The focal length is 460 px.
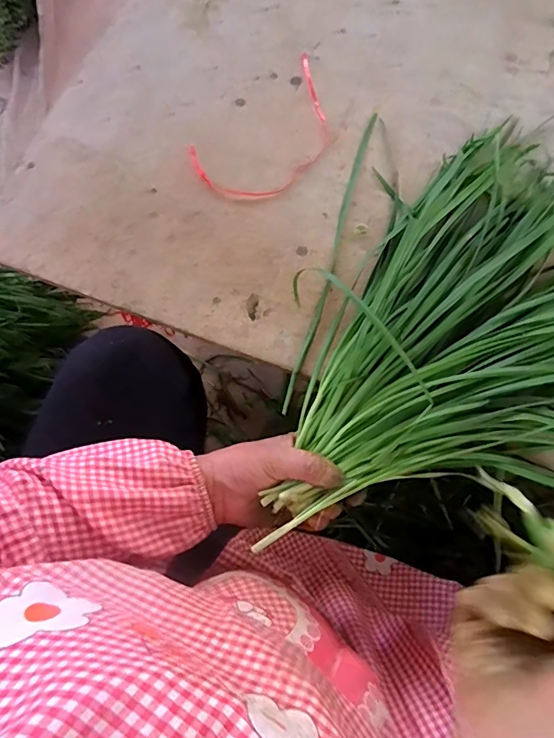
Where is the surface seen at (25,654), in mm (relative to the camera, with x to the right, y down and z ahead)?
(-100, 113, 184)

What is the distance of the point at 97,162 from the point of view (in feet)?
1.60

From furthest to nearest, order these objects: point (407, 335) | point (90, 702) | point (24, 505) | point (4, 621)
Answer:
1. point (407, 335)
2. point (24, 505)
3. point (4, 621)
4. point (90, 702)

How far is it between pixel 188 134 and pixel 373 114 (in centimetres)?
20.0

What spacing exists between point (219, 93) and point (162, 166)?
10.9 cm

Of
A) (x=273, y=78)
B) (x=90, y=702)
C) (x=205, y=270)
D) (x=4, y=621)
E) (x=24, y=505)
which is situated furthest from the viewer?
(x=273, y=78)

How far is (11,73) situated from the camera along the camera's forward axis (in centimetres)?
101.2

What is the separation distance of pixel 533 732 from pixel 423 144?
0.50m

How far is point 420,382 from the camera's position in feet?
1.16

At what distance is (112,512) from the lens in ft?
1.06

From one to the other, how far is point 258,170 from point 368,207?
0.12m

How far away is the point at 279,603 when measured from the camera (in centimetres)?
33.9

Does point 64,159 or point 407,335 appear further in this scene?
point 64,159

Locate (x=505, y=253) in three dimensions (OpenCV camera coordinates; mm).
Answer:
(195, -99, 397)

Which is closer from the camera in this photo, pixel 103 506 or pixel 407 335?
pixel 103 506

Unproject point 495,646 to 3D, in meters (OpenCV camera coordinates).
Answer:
(0.125, 0.159, 0.265)

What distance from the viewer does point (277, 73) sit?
0.52 metres

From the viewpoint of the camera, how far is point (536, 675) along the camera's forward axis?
242 millimetres

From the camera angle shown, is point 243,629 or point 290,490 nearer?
point 243,629

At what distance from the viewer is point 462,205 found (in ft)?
1.44

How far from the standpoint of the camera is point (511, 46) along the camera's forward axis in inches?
21.05

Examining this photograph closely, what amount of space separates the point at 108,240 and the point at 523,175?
0.42 m

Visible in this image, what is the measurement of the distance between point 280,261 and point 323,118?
0.595ft
